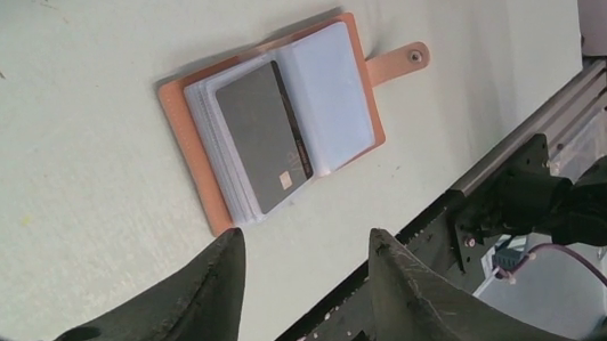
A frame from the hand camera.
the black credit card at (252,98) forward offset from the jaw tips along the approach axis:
5.8 inches
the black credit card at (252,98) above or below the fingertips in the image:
Above
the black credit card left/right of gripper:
Left
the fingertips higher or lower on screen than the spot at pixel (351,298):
Higher
